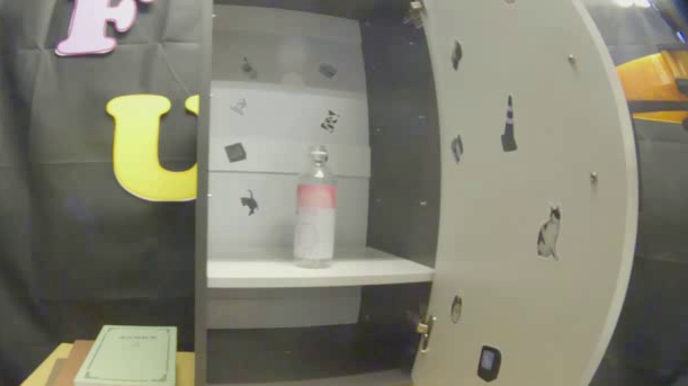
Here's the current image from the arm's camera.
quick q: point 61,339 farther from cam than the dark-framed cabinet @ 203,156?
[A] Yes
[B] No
A
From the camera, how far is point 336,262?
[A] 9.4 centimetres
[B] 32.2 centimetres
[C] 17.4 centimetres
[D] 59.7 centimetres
D
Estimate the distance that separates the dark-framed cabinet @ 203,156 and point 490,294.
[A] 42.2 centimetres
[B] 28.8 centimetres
A
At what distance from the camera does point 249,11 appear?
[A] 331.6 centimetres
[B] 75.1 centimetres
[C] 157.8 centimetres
B
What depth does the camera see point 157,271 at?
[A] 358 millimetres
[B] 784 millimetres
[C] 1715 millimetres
B
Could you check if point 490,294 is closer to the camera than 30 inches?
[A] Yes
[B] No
A
